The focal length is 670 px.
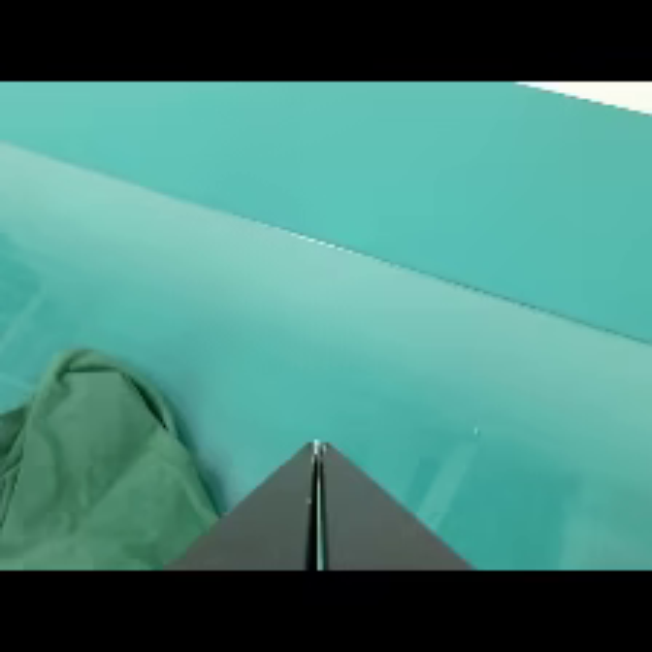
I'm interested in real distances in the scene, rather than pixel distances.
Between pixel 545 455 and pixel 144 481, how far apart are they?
36.5cm

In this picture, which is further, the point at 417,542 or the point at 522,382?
the point at 522,382

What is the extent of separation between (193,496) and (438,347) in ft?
0.930

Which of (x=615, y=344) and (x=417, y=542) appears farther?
(x=615, y=344)

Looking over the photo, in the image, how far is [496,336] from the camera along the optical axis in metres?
0.675

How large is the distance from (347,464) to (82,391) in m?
0.532

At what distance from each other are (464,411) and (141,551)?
0.323 meters

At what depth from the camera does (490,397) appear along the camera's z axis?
0.645m

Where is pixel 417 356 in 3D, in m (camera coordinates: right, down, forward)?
(0.135, -0.006, 0.671)

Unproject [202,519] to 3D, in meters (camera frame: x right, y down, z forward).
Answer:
(-0.070, 0.137, 0.580)

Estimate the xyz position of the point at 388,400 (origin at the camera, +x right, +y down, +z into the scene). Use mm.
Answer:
(103, 37, 650)

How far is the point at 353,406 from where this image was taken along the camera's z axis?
0.649 meters

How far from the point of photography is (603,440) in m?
0.612

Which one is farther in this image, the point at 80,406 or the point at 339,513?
the point at 80,406

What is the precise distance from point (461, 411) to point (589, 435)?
0.116m

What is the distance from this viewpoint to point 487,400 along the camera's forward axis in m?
0.643

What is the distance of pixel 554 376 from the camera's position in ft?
2.132

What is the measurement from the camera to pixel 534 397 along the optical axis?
642mm

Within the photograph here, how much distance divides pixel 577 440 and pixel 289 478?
0.546 meters

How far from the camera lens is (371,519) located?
12.1 centimetres

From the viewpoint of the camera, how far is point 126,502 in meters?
0.591
